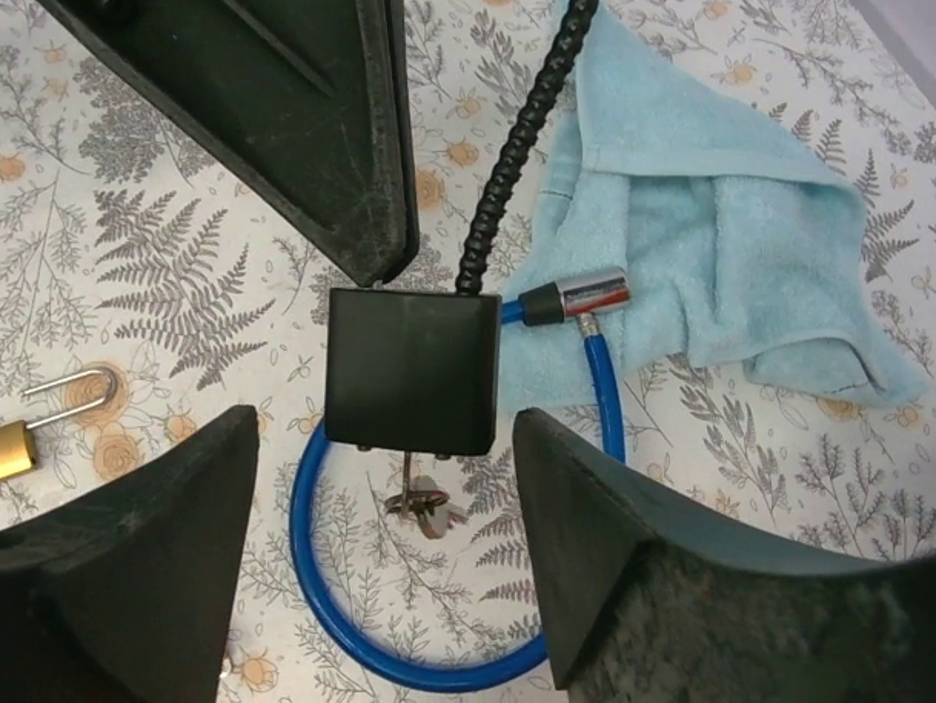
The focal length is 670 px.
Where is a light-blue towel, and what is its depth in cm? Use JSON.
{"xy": [692, 199], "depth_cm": 41.2}
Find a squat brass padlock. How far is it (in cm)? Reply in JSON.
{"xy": [9, 456], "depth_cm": 37.2}
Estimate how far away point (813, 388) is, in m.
0.374
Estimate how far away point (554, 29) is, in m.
0.474
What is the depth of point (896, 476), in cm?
37.8
